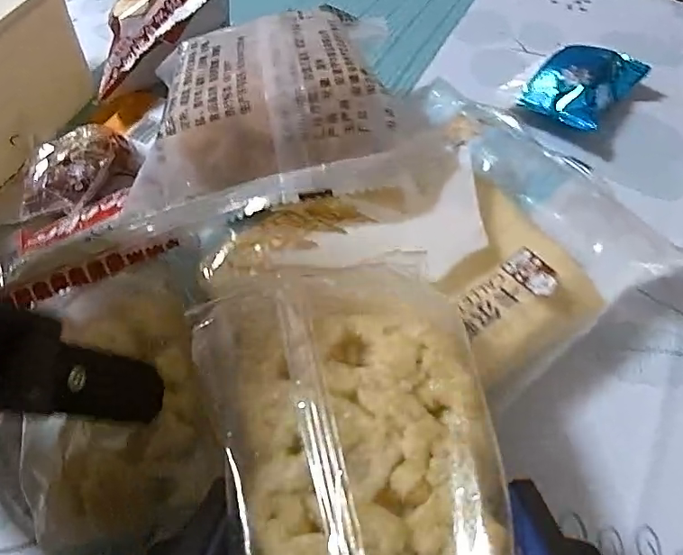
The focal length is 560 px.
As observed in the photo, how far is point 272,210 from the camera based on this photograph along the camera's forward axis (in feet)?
0.571

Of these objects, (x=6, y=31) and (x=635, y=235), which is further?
(x=6, y=31)

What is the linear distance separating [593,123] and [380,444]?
17.9cm

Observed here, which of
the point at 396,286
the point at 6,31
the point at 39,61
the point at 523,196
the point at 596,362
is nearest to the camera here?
the point at 396,286

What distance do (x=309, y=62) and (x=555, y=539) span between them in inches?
6.13

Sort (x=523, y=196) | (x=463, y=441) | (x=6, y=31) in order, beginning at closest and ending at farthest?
1. (x=463, y=441)
2. (x=523, y=196)
3. (x=6, y=31)

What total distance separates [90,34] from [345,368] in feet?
1.342

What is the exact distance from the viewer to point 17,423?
0.188 metres

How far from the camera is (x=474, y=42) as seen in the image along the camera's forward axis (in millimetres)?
287

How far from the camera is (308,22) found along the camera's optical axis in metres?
0.198

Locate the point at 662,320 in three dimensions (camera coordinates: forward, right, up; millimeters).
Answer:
(173, 115, -13)

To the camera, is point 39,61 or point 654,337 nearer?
point 654,337

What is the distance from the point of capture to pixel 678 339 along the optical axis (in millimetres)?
168

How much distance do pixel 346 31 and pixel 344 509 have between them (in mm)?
165

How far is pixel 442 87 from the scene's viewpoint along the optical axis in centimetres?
26.2

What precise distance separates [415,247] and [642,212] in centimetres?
10.8

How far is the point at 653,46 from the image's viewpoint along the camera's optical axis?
27.4cm

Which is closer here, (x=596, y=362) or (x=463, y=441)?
(x=463, y=441)

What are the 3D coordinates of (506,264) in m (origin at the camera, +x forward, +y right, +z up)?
(0.163, 0.050, 0.005)

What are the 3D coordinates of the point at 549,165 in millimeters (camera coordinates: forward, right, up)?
(206, 82, 46)

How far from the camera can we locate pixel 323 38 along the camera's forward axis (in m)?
0.186

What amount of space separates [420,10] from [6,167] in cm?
26.1

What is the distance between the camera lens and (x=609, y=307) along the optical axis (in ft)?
0.588
